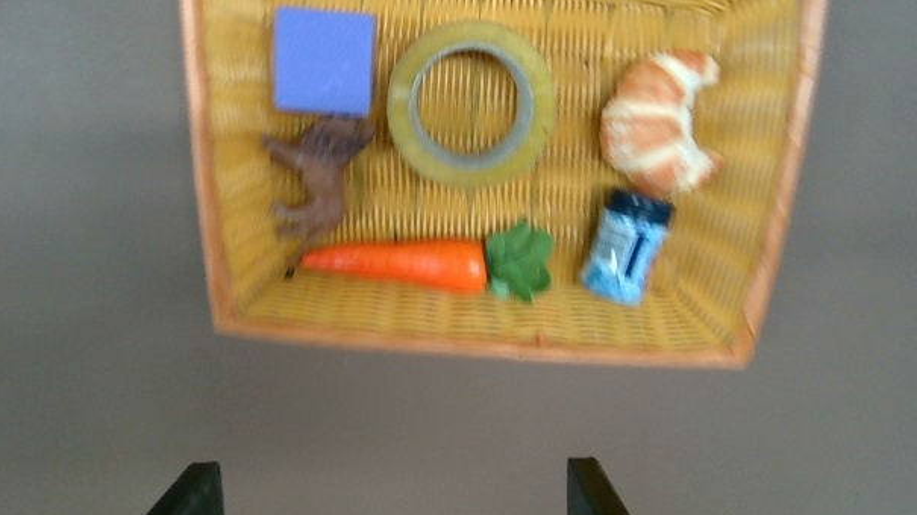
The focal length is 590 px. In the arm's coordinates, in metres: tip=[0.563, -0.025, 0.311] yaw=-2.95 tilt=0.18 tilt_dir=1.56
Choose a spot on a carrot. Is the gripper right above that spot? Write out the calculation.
Carrot: at (437, 264)
Spot straight below the gripper: (431, 218)
Error right in the image ≈ 0.005 m
Error up in the image ≈ -0.028 m
Image right, in the arm's axes = (cos(yaw), sin(yaw)) = (cos(-2.95), sin(-2.95)) = (-0.982, -0.190)
Image up, in the arm's axes = (-sin(yaw), cos(yaw)) = (0.190, -0.982)
Move = error right × image right + error up × image up = 0.005 × (-0.982, -0.190) + (-0.028) × (0.190, -0.982) = (-0.010, 0.027) m
Goal = tip + move = (0.563, -0.025) + (-0.010, 0.027) = (0.553, 0.002) m
Length of the move = √((-0.010)² + 0.027²) = 0.029 m
Lined up (within 0.02 m)? 0.029 ≥ 0.02, so no
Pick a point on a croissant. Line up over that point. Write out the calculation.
Croissant: at (649, 146)
Spot straight below the gripper: (431, 218)
Error right in the image ≈ 0.149 m
Error up in the image ≈ 0.060 m
Image right, in the arm's axes = (cos(yaw), sin(yaw)) = (cos(-2.95), sin(-2.95)) = (-0.982, -0.190)
Image up, in the arm's axes = (-sin(yaw), cos(yaw)) = (0.190, -0.982)
Move = error right × image right + error up × image up = 0.149 × (-0.982, -0.190) + 0.060 × (0.190, -0.982) = (-0.135, -0.087) m
Goal = tip + move = (0.563, -0.025) + (-0.135, -0.087) = (0.428, -0.112) m
Length of the move = √((-0.135)² + (-0.087)²) = 0.161 m
Already lined up (within 0.02 m)? 0.161 ≥ 0.02, so no
